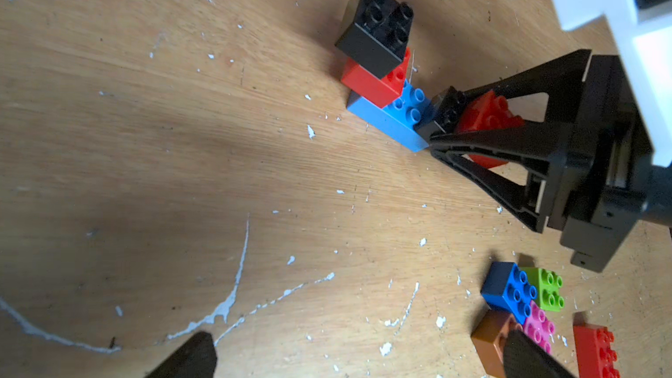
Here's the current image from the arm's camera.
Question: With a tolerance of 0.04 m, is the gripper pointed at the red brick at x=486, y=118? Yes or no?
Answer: no

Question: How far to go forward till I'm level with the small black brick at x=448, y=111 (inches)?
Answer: around 5.0 in

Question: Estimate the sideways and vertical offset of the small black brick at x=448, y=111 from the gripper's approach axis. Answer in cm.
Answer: 6.3 cm right; 3.7 cm up

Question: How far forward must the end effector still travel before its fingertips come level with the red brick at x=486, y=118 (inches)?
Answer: around 4.3 in

